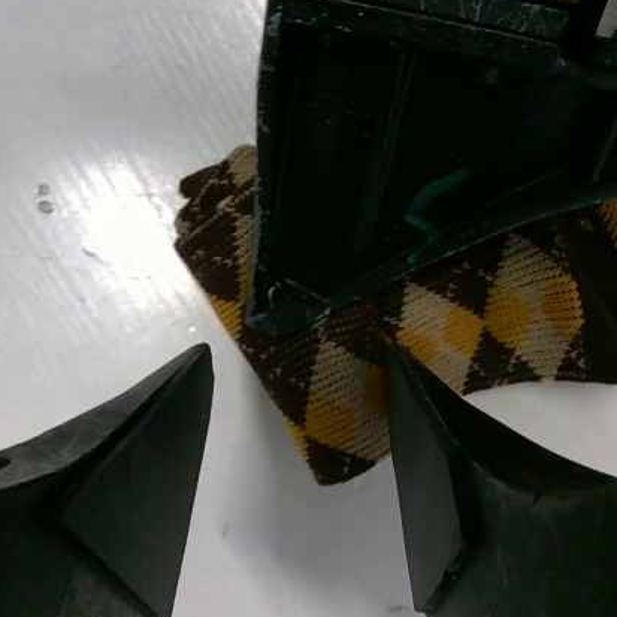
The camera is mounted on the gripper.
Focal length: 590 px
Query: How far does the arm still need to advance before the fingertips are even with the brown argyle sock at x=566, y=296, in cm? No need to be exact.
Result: 2
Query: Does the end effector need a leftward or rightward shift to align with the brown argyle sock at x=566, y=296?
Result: right
